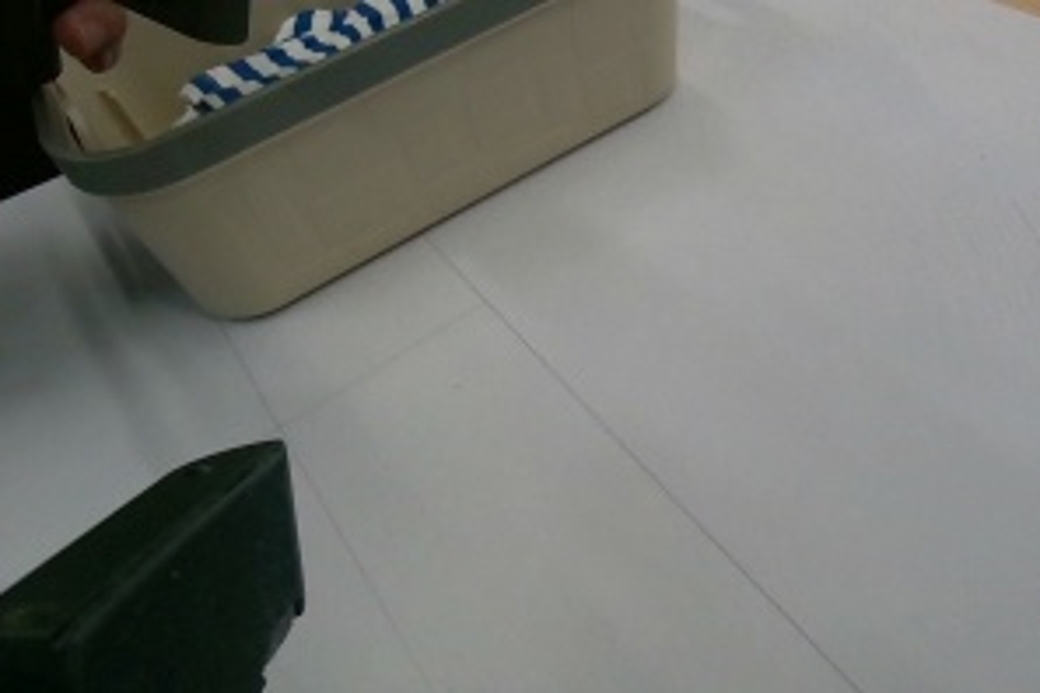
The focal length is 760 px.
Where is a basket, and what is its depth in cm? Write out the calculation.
Location: (383, 120)
Edges: (92, 195), (672, 64)
Apparent size = √((672 - 92)² + (195 - 64)²) = 595 px
Actual size ≈ 24.0 cm
Depth = focal length · actual size / apparent size = 760 · 24.0 / 595 = 30.7 cm
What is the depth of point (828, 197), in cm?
31.2
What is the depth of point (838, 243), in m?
0.30
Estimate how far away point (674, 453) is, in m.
0.25
